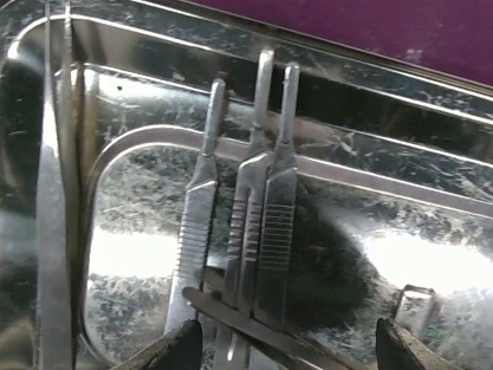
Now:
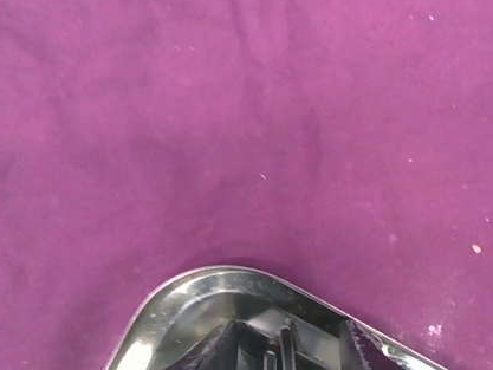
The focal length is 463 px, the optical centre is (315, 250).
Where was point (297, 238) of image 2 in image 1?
out of view
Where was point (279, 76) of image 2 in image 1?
out of view
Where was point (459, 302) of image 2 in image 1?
[447, 25]
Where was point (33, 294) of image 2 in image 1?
out of view
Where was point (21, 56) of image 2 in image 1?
out of view
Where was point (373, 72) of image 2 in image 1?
out of view
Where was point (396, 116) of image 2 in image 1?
out of view
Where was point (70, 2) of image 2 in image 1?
out of view
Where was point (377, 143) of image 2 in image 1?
out of view
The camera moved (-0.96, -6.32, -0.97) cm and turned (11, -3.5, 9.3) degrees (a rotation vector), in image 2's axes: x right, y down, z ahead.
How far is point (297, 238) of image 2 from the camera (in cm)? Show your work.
In image 1: out of view, so can't triangulate
Depth by eye ≈ 14.8 cm
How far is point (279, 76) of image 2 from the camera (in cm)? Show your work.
In image 1: out of view, so can't triangulate
Depth by eye ≈ 14.1 cm
